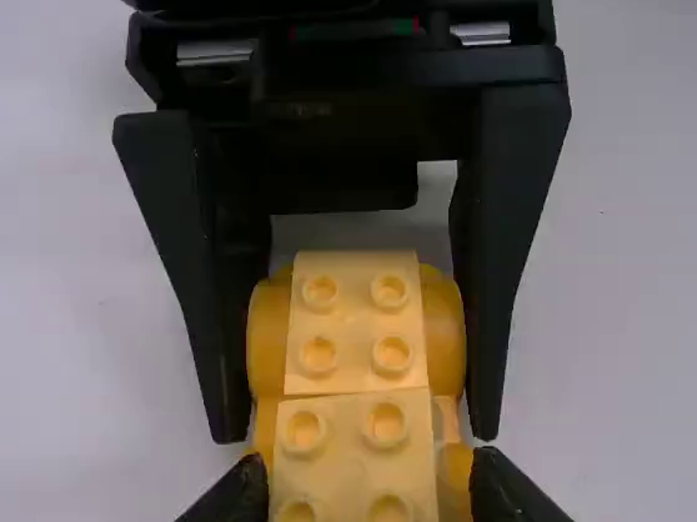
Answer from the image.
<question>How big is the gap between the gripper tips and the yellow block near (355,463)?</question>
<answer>0.4 centimeters.</answer>
